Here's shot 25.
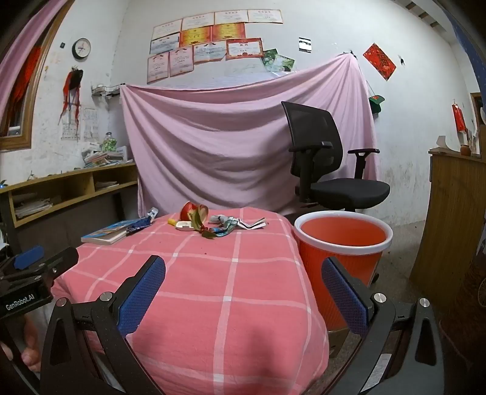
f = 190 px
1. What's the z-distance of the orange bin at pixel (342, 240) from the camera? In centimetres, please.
52.2 centimetres
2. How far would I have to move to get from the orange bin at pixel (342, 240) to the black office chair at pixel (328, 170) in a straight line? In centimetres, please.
73.7 centimetres
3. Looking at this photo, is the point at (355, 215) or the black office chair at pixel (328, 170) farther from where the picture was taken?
the black office chair at pixel (328, 170)
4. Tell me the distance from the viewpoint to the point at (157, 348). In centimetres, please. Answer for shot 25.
12.6 centimetres
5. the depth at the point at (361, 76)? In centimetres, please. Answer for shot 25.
98.6 centimetres
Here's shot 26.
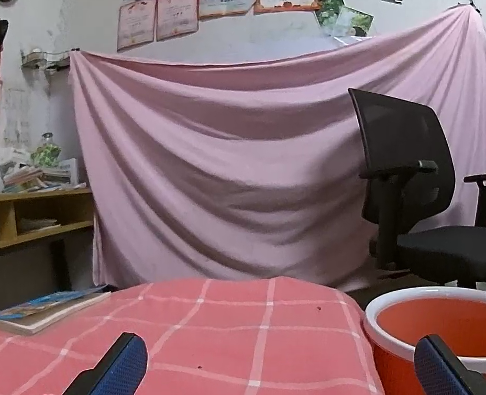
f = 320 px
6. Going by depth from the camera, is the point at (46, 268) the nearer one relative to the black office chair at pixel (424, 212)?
no
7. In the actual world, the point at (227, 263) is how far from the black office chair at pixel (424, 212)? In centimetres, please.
77.2 centimetres
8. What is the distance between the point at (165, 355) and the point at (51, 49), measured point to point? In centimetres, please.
176.7 centimetres
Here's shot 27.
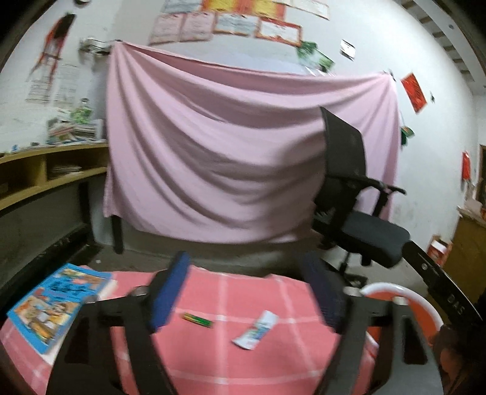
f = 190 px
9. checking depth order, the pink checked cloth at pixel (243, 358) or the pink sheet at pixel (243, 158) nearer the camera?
the pink checked cloth
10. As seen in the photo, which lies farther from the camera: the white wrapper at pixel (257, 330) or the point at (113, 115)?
the point at (113, 115)
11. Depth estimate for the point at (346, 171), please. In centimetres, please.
74.5 centimetres
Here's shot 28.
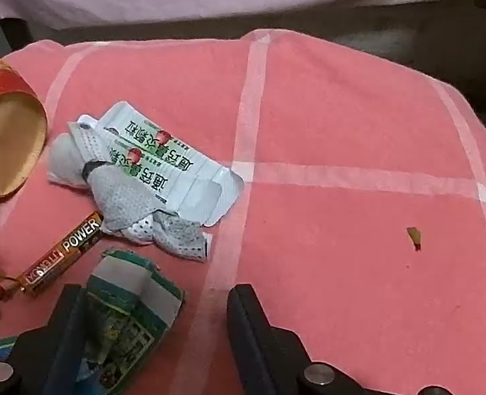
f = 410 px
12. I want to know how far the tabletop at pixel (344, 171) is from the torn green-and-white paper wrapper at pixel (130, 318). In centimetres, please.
9.9 centimetres
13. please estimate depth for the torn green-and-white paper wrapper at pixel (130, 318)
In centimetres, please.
10.7 centimetres
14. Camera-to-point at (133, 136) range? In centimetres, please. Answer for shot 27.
79.4 centimetres
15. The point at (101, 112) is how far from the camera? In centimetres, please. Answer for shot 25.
110.5 centimetres
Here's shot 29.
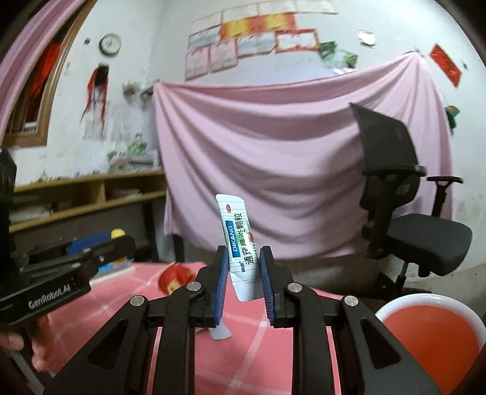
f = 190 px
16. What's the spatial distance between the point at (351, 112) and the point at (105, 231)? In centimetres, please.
161.5 centimetres
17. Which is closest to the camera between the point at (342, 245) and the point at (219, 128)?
the point at (342, 245)
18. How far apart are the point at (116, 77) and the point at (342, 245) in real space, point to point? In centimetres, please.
183.4 centimetres
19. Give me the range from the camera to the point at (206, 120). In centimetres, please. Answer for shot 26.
124.3 centimetres
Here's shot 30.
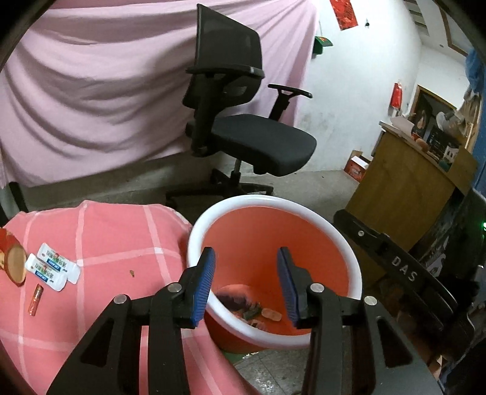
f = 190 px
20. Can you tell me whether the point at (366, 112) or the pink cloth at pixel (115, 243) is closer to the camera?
the pink cloth at pixel (115, 243)
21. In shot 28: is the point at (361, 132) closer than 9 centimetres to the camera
no
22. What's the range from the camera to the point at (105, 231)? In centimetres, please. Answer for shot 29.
98.9 centimetres
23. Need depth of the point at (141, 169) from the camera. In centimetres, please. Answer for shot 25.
115.5 centimetres
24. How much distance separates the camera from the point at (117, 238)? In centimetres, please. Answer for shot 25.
38.2 centimetres
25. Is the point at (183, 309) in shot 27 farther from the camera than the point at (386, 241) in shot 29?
no
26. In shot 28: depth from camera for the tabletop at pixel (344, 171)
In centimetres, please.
16.1 centimetres
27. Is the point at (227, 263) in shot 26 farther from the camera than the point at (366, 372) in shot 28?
yes
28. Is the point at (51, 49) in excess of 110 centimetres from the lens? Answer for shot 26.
yes
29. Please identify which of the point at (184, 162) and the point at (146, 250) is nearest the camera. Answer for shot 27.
the point at (184, 162)
